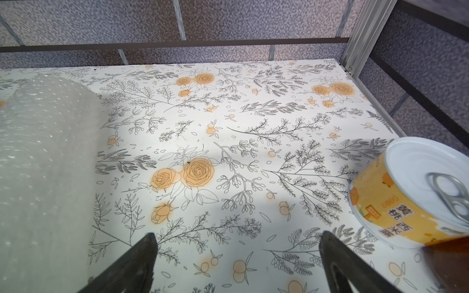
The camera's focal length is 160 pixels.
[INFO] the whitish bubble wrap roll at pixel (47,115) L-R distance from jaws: Left 195 millimetres.
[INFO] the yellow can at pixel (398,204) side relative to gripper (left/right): Right.
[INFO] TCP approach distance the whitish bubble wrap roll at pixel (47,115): 99 millimetres.
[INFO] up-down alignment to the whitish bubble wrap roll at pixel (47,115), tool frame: Up 41 millimetres.
